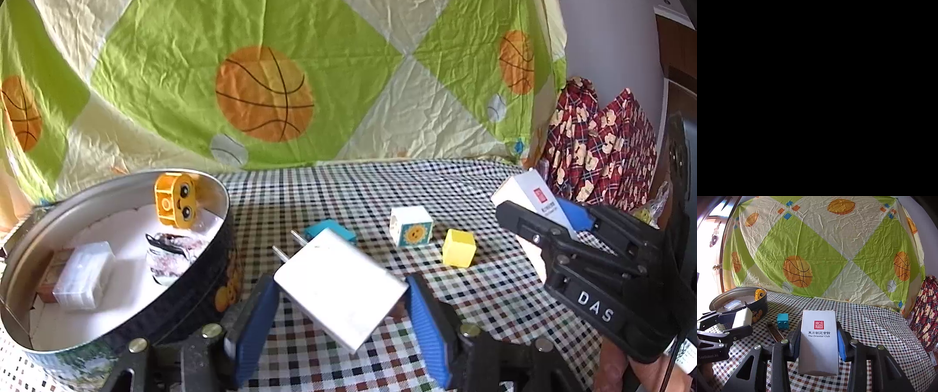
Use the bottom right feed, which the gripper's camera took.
Length of the straight line joining the grey-white box at [819, 340] and the tin at [760, 310]? Roughly is fine.
Answer: Approximately 246 mm.
Please compare the brown comb at [775, 332] and the grey-white box at [819, 340] and say which is nearer to the camera.
Answer: The grey-white box.
Out of the tin at [760, 310] and the charger at [742, 318], which one is the farther away?
Answer: The tin.
The brown comb at [775, 332] is how far from the teal block at [782, 321]? Roughly is fine.
Answer: Approximately 38 mm.
Which has more distance from the camera: the spot at [781, 270] or the spot at [863, 332]?
Answer: The spot at [781, 270].
How much is the distance from the spot at [754, 282] to the charger at [742, 318]? Roughly is fine.
Answer: Approximately 496 mm.
If I'm looking through this camera, how far away is the spot at [840, 315]? Roughly is fine.
Answer: Approximately 345 mm.
